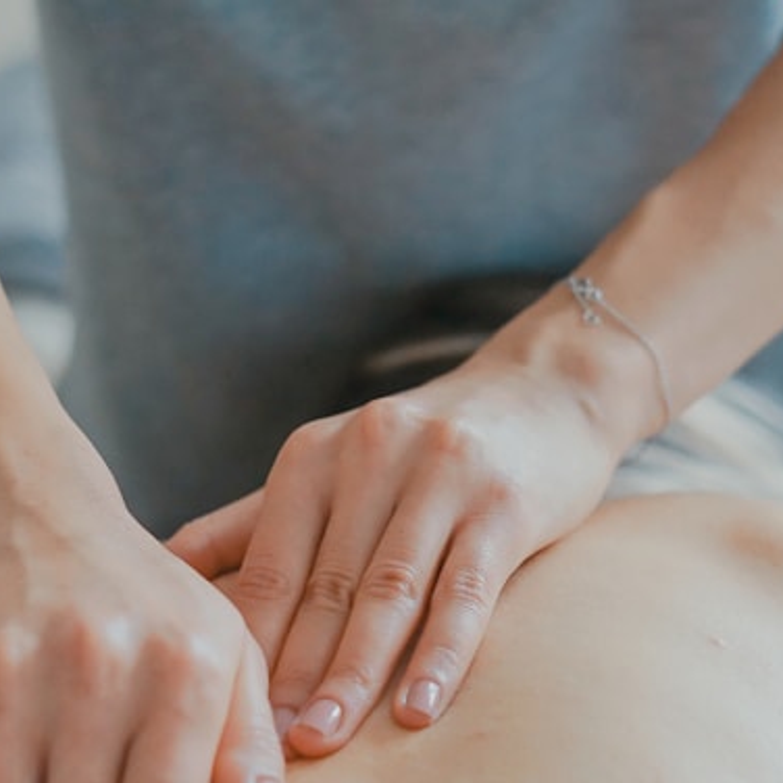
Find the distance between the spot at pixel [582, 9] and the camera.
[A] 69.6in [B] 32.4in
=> B
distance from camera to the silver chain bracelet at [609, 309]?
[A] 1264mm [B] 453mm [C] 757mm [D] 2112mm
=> C
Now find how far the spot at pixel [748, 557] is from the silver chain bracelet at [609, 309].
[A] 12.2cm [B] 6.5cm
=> A
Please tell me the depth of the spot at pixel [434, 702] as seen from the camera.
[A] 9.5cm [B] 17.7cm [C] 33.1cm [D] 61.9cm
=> D
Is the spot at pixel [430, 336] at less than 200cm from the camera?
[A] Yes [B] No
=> A
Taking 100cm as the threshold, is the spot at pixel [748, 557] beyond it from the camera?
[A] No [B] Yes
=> A
